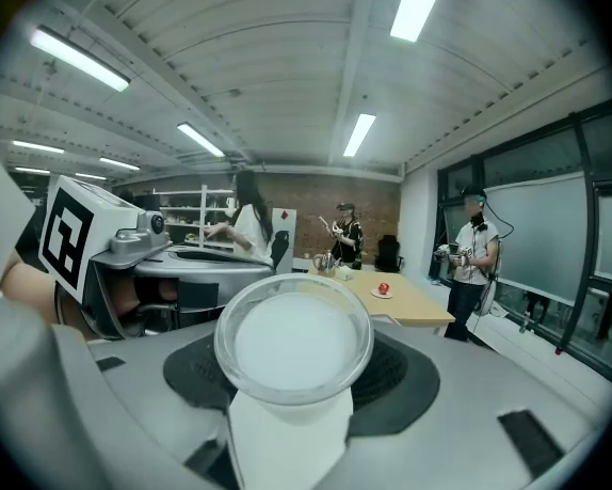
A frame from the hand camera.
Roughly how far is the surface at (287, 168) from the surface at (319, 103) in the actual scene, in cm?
Roughly 183.7 centimetres.
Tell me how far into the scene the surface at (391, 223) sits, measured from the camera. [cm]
Roughly 375.5 centimetres.
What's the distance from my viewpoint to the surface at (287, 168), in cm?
Roughly 344.7 centimetres.
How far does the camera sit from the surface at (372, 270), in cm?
Roughly 367.8 centimetres.
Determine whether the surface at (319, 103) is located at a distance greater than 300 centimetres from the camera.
No.
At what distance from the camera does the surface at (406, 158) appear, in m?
Roughly 2.963 metres.
